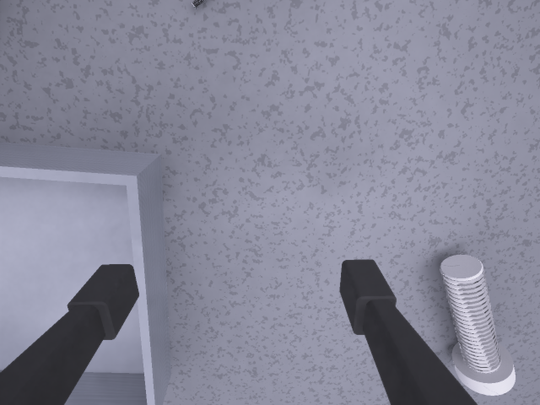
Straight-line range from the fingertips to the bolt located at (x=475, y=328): 14.3 cm.
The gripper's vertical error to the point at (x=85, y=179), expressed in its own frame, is 2.5 cm up.
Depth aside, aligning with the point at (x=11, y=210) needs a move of 11.5 cm to the left and 0.0 cm up.
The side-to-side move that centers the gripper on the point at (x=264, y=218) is 0.8 cm to the right.
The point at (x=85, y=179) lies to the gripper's left.
